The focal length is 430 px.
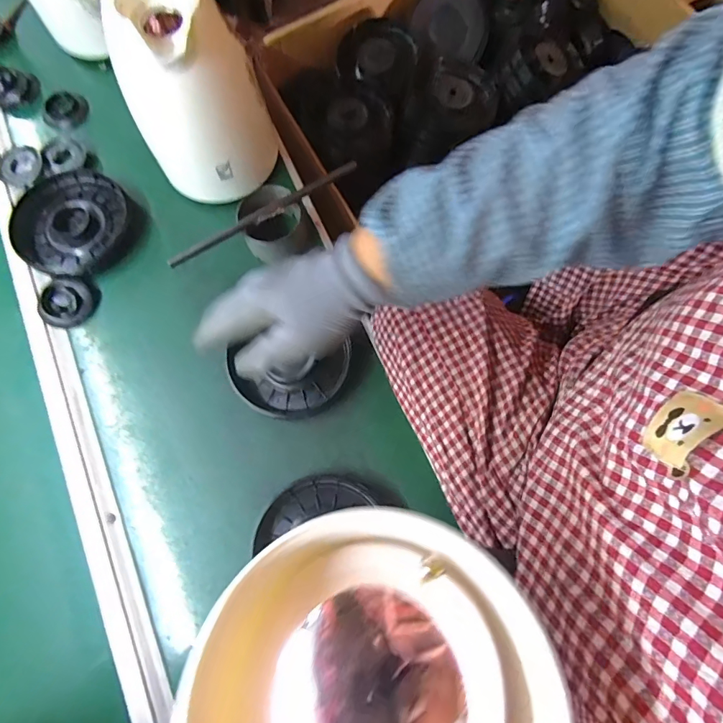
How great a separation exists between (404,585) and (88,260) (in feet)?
1.686

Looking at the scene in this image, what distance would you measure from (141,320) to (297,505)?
11.31 inches

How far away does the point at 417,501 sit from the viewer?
46.4cm

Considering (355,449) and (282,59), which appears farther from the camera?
(282,59)

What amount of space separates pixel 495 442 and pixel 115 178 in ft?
1.854

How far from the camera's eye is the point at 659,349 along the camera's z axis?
24.4 centimetres

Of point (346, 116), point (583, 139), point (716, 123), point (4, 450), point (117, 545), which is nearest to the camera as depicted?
point (716, 123)

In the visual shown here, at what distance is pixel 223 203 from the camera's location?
54.5cm

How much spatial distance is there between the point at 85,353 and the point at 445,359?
1.341 ft

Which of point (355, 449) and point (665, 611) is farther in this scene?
point (355, 449)

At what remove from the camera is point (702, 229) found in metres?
0.249

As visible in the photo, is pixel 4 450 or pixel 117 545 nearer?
pixel 117 545

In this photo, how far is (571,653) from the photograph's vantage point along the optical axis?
227 mm

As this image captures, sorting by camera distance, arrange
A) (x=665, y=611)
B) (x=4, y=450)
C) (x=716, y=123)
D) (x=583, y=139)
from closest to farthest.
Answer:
(x=665, y=611) → (x=716, y=123) → (x=583, y=139) → (x=4, y=450)

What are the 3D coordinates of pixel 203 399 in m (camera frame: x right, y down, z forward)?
(-0.180, 0.044, 0.492)

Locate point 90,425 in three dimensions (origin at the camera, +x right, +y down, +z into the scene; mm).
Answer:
(-300, 71, 476)

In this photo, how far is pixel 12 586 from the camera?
0.442 metres

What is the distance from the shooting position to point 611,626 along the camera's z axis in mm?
212

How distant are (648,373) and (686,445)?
0.190 feet

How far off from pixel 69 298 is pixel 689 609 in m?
0.602

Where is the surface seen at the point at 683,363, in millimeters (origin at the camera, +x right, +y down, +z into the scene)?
(168, 1, 225)

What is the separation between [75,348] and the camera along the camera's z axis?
0.498 metres

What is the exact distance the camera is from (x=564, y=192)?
253mm
